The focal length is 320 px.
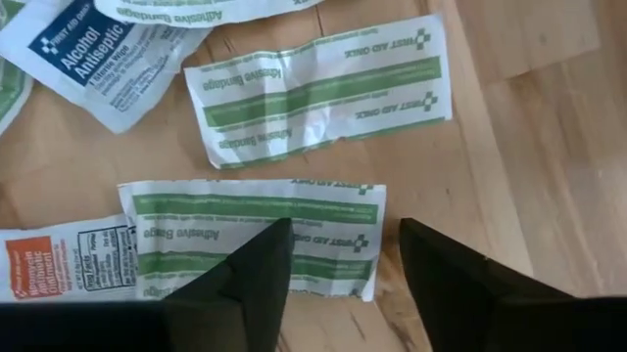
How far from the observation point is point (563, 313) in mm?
44

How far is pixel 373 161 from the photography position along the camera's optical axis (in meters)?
0.094

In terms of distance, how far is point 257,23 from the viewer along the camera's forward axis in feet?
0.293

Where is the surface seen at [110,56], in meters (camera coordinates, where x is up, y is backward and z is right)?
(0.033, -0.088, -0.058)

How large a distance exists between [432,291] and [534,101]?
63 millimetres

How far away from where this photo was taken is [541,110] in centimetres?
9.3

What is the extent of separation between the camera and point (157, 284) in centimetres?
9.5

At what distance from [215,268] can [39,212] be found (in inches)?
2.51

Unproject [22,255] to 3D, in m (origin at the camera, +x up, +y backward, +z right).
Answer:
(-0.024, -0.093, -0.088)

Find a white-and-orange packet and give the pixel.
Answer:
(59, 269)

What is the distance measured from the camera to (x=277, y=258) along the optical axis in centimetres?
8.3

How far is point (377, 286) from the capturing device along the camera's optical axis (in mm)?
100

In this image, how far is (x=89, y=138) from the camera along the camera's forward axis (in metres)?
0.090

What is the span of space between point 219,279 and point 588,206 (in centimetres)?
11.0

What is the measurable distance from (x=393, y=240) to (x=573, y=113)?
65 mm

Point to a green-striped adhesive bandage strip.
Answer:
[211,223]
